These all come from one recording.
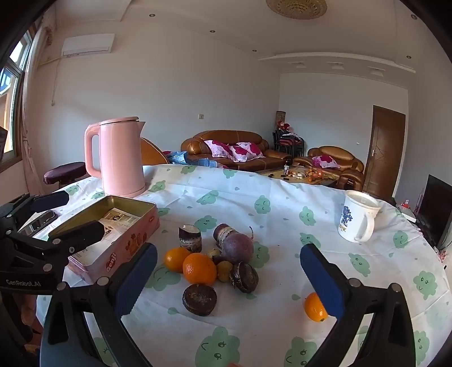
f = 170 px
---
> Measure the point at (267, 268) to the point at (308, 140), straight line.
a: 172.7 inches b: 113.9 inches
a
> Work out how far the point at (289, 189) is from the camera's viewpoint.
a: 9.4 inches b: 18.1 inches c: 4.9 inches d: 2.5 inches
b
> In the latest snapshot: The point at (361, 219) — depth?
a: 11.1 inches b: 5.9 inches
a
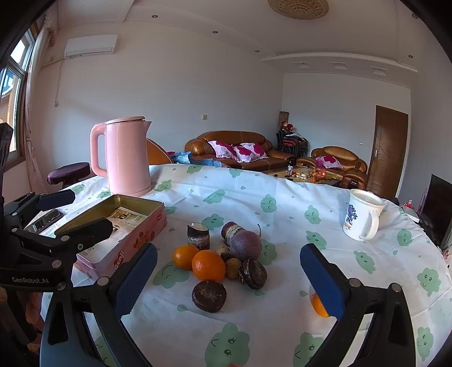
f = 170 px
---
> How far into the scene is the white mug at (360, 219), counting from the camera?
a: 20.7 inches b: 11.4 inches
b
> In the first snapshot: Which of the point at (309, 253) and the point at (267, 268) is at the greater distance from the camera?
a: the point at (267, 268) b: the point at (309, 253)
a
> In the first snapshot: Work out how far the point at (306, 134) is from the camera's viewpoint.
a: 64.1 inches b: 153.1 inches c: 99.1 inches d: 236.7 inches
b
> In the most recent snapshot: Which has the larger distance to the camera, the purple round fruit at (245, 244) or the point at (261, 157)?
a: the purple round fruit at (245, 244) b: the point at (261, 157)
b
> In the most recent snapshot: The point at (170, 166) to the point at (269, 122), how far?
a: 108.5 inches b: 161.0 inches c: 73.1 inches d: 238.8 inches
b
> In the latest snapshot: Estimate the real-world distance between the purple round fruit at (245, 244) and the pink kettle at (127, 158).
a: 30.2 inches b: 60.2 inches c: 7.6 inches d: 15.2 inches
d
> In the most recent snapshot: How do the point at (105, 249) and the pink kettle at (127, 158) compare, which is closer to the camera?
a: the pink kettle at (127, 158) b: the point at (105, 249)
b
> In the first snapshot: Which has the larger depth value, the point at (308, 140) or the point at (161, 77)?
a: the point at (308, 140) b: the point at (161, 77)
a
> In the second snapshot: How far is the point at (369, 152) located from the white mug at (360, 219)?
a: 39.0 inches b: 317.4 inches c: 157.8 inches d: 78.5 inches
c
